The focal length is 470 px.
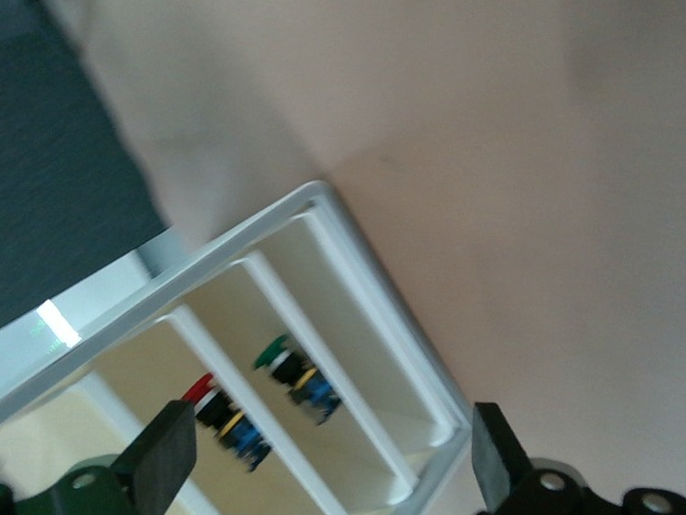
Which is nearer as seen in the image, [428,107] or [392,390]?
[428,107]

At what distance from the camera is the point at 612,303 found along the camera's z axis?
10.55 inches

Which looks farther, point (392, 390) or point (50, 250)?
point (50, 250)

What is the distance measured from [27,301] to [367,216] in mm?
2550

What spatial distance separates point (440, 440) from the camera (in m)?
0.444

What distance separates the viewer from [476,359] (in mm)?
392

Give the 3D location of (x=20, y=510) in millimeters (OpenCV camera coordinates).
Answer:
(-70, 55, 105)

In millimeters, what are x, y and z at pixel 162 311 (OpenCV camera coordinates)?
(-122, 36, 325)

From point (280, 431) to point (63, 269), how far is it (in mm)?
2535

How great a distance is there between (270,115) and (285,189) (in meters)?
0.076

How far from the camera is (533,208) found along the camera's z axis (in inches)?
10.60

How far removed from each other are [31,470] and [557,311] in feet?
1.132

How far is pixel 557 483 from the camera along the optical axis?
101 millimetres

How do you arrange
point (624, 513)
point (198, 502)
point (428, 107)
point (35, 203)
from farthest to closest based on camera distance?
point (35, 203), point (198, 502), point (428, 107), point (624, 513)

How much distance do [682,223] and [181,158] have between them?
1.696 ft

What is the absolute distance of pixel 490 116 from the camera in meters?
0.256

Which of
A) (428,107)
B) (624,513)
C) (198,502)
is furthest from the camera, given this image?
(198,502)

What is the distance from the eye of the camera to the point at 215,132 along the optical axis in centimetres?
48.0

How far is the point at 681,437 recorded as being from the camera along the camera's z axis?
286 millimetres

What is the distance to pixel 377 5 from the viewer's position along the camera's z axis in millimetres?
267

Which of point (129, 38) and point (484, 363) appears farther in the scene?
point (129, 38)

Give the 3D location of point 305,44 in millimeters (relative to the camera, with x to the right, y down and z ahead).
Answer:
(-26, -148, 325)

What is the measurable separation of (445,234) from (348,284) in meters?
0.120
